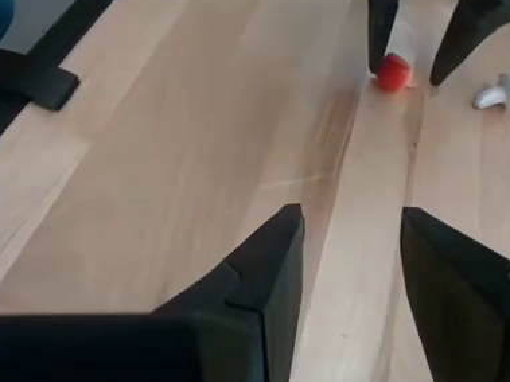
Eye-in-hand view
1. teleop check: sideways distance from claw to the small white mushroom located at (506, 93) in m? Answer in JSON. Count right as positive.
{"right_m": 0.132}
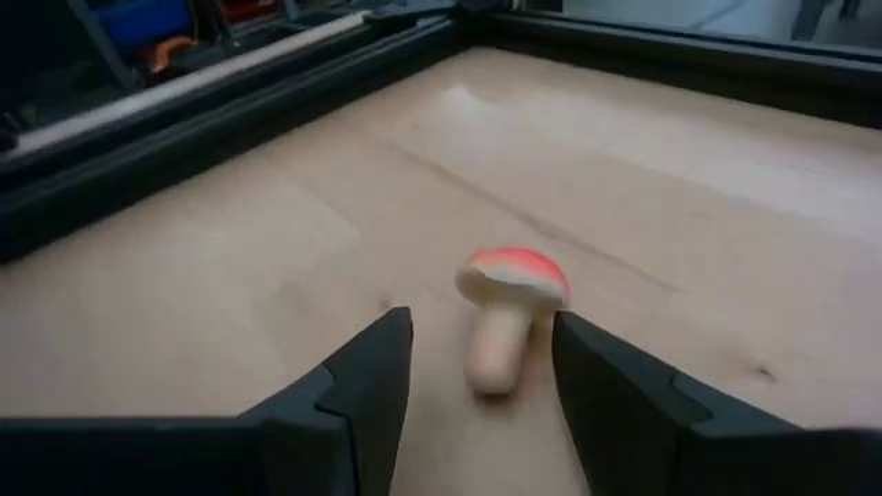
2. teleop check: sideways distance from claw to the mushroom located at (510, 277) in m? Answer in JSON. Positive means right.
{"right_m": 0.005}
